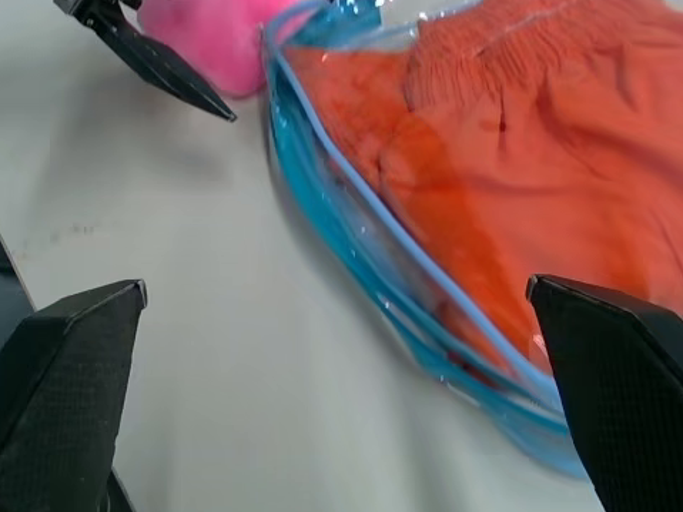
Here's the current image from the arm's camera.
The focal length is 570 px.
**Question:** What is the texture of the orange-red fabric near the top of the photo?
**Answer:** The fabric is gathered into many small wrinkles and puckers there.

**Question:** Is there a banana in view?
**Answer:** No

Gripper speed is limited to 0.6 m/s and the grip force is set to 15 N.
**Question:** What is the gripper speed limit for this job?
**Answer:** 0.6 m/s

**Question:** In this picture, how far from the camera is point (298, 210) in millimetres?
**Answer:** 251 mm

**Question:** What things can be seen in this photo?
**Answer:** Clear bag with blue trim, orange-red cloth, fuzzy pink object, black gripper parts, white surface

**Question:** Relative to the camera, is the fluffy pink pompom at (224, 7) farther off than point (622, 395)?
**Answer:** yes

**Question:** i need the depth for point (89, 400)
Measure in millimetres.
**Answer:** 73 mm

